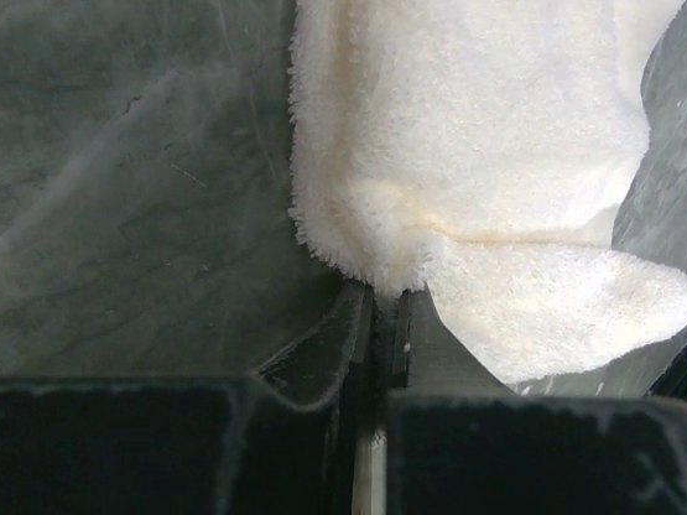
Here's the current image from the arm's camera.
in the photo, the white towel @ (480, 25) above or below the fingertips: above
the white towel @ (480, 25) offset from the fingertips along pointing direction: 1.4 inches
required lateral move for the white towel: right
